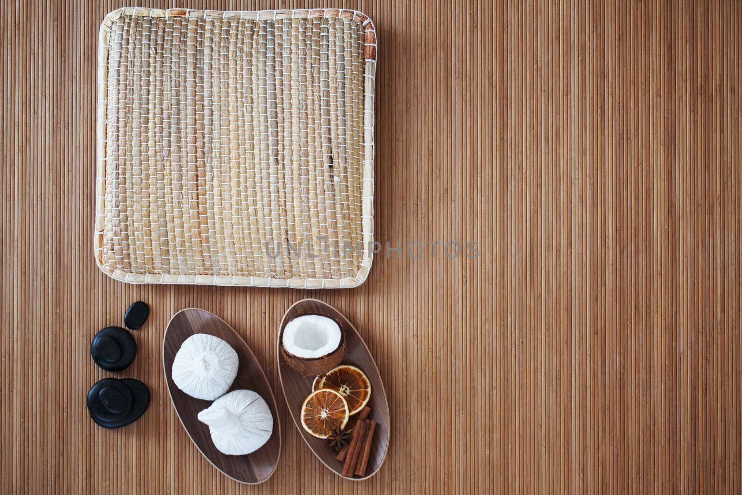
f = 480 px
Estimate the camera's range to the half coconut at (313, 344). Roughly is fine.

72 cm

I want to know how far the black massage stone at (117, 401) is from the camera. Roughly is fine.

72 cm

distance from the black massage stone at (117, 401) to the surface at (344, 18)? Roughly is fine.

67 cm

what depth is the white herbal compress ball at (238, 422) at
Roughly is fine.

68 cm

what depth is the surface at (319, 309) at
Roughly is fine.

74 cm

